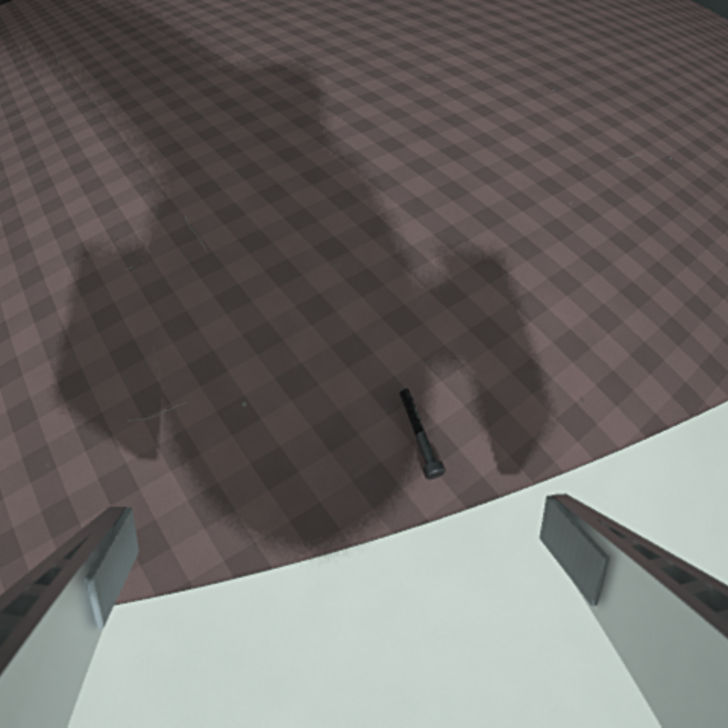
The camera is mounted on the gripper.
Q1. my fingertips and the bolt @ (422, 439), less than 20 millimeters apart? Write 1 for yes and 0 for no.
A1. 0

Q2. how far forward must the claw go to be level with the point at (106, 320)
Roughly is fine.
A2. Roughly 8 centimeters.

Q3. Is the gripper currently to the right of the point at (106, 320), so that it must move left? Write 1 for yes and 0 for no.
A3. 1

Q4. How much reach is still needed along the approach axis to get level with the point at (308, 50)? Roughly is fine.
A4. Roughly 21 centimeters.

